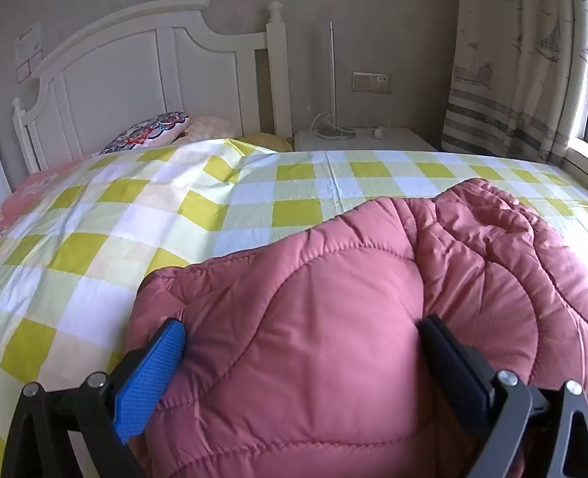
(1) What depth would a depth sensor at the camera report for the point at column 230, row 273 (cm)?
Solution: 13.1
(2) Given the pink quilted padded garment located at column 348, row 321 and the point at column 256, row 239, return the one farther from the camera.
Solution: point at column 256, row 239
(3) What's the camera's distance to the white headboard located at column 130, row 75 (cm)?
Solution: 94.3
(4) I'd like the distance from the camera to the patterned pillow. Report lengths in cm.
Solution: 83.3
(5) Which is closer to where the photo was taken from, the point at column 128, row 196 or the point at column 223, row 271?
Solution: point at column 223, row 271
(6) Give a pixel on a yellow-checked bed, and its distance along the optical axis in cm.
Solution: column 121, row 234, 25.9 centimetres
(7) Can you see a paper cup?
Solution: no
